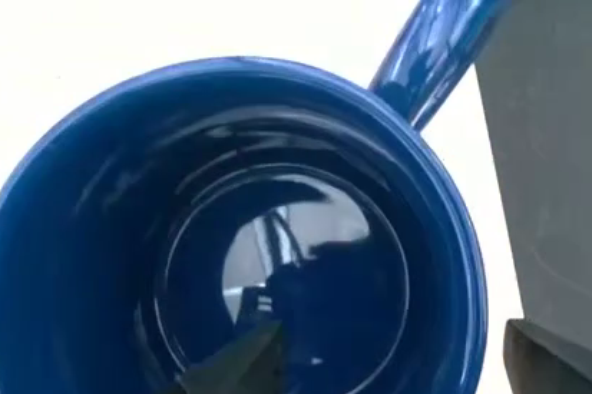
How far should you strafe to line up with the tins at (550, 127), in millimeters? not in this picture
Where does the mug at (222, 287) sit laterally compared with the fingertips, in millimeters? left by 53 mm
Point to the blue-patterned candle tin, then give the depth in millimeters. no blue-patterned candle tin in this image
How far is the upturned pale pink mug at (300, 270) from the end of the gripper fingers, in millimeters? upturned pale pink mug not found
